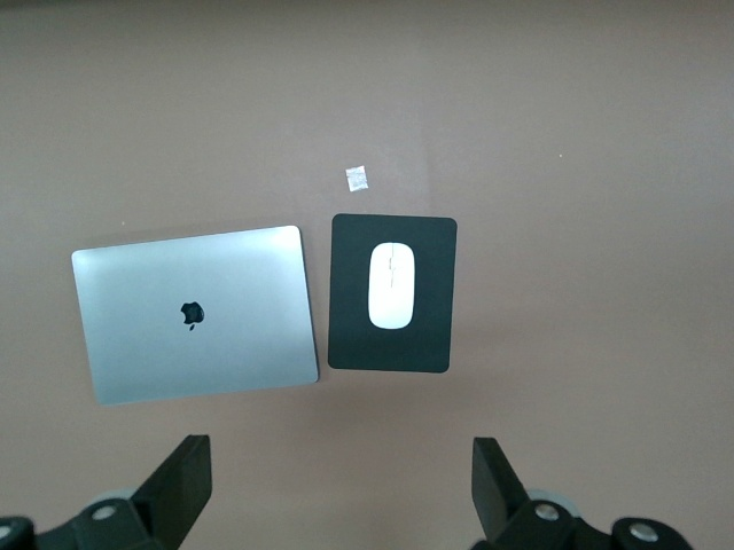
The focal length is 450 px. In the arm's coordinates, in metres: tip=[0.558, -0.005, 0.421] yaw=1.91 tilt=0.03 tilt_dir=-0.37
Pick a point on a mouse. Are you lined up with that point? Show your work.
Mouse: at (391, 285)
Spot straight below the gripper: (370, 290)
Offset right in the picture: about 0.029 m
Offset up in the picture: about 0.006 m
Picture right, in the arm's axes = (cos(yaw), sin(yaw)) = (cos(1.91), sin(1.91)) = (-0.333, 0.943)
Picture up, in the arm's axes = (-sin(yaw), cos(yaw)) = (-0.943, -0.333)
Move = offset right * picture right + offset up * picture up = 0.029 * (-0.333, 0.943) + 0.006 * (-0.943, -0.333) = (-0.015, 0.025) m
Goal = tip + move = (0.558, -0.005) + (-0.015, 0.025) = (0.543, 0.020) m
Length of the move = sqrt((-0.015)^2 + 0.025^2) = 0.029 m
Lined up (within 0.02 m)? 0.029 >= 0.02, so no
